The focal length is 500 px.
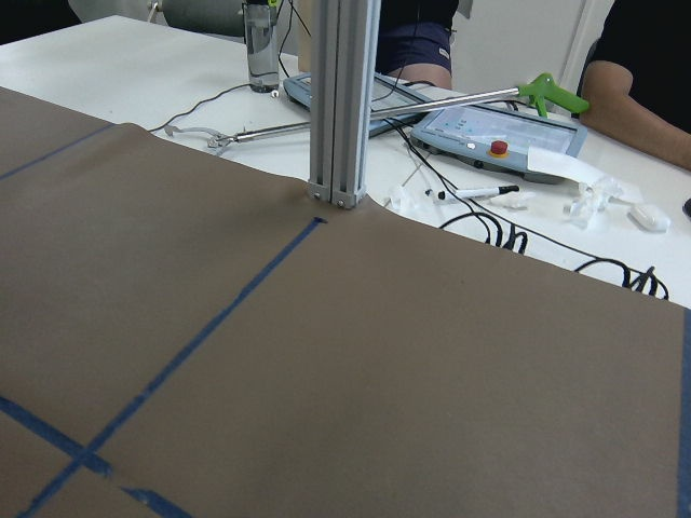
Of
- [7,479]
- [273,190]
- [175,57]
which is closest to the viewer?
[7,479]

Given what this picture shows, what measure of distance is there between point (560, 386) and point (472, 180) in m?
0.50

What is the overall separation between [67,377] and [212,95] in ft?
2.75

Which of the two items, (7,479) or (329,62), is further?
(329,62)

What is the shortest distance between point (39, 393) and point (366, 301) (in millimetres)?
291

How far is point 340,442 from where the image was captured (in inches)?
14.94

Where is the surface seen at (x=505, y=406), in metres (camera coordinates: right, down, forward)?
(0.130, 0.123, 0.410)

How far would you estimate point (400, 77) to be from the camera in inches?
51.77

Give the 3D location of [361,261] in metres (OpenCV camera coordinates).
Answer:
(0.015, 0.005, 0.541)

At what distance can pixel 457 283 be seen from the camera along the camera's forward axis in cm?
52.2

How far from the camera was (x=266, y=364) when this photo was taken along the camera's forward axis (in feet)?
1.42

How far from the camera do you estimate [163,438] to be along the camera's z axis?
0.38 meters

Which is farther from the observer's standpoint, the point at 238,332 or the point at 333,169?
the point at 333,169

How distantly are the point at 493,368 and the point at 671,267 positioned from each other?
44.0 cm

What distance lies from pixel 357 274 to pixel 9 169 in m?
0.49

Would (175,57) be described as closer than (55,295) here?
No

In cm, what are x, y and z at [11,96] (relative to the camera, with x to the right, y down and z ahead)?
(-55.7, -26.7, 82.4)

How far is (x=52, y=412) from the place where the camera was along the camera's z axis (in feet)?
1.27

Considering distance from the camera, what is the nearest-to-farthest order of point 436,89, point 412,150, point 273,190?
point 273,190 → point 412,150 → point 436,89

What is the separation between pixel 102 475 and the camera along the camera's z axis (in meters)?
0.35

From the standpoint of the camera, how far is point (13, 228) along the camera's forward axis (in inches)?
22.02

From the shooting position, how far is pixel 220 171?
0.67 metres

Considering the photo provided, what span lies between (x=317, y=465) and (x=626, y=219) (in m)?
0.67
